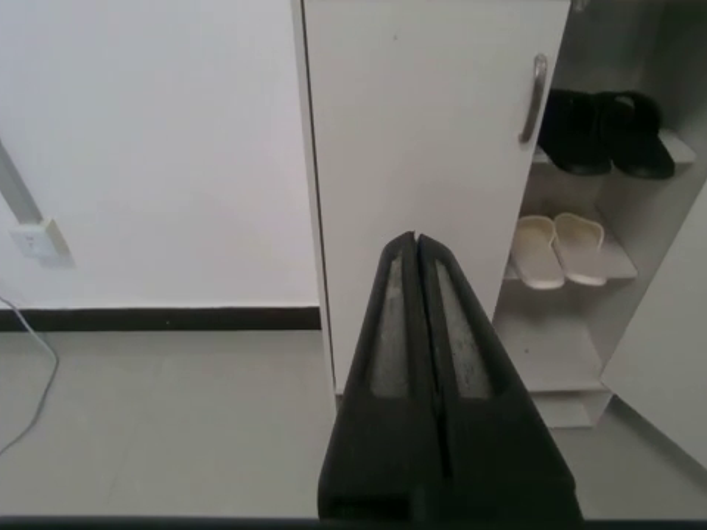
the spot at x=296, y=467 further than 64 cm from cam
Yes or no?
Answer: Yes
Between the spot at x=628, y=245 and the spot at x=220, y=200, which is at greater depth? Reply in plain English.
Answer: From the camera's viewpoint, the farther of the spot at x=628, y=245 and the spot at x=220, y=200 is the spot at x=220, y=200.
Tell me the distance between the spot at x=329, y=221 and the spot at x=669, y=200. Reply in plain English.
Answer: Going straight from the spot at x=329, y=221 to the spot at x=669, y=200 covers 44.2 cm.
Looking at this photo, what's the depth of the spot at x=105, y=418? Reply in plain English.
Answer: The camera is separated from the spot at x=105, y=418 by 88.7 cm.
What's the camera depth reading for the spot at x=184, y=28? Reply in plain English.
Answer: Relative to the camera, the spot at x=184, y=28 sits at a depth of 65.0 cm.
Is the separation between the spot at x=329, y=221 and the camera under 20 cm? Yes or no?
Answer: No
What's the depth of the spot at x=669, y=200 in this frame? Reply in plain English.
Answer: The z-distance from the camera to the spot at x=669, y=200 is 60.2 cm.
